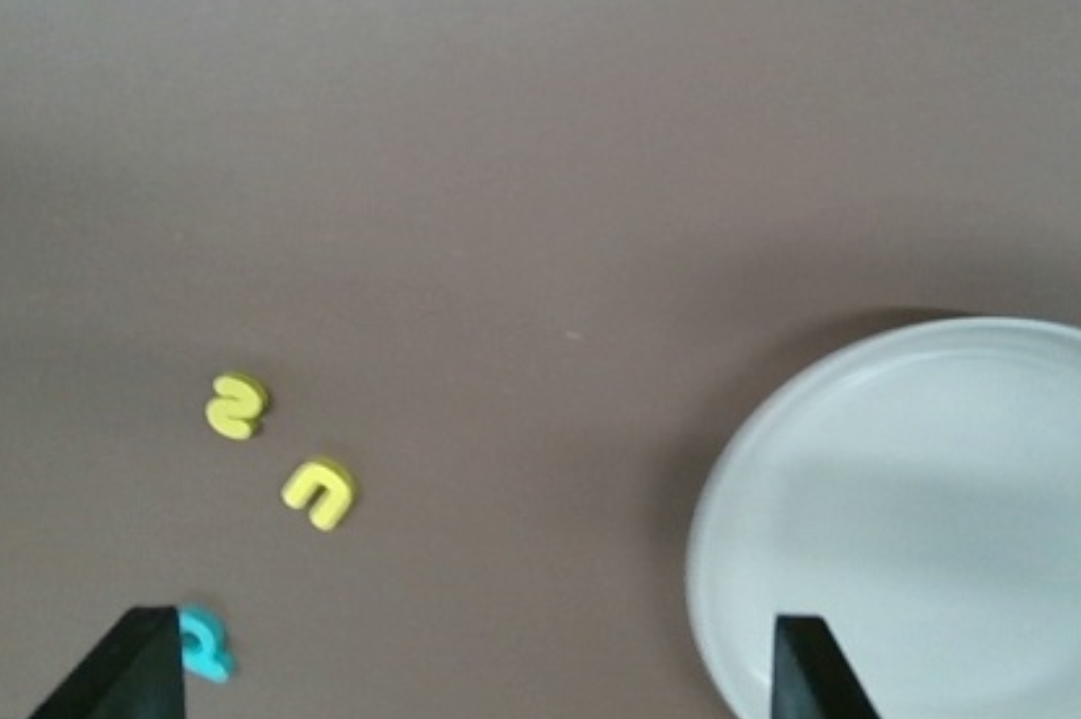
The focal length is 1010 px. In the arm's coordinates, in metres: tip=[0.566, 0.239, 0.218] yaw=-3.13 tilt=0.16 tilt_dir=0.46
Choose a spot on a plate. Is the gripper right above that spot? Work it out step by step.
Plate: pixel (1027, 525)
Spot straight below the gripper: (600, 322)
Offset right in the image: about 0.156 m
Offset up in the image: about -0.072 m
Image right, in the arm's axes = (cos(yaw), sin(yaw)) = (cos(-3.13), sin(-3.13)) = (-1.000, -0.012)
Image up, in the arm's axes = (-sin(yaw), cos(yaw)) = (0.012, -1.000)
Move = offset right * image right + offset up * image up = 0.156 * (-1.000, -0.012) + (-0.072) * (0.012, -1.000) = (-0.157, 0.070) m
Goal = tip + move = (0.566, 0.239) + (-0.157, 0.070) = (0.409, 0.309) m
Distance to move = sqrt((-0.157)^2 + 0.070^2) = 0.172 m
Lined up (within 0.02 m)? 0.172 >= 0.02, so no
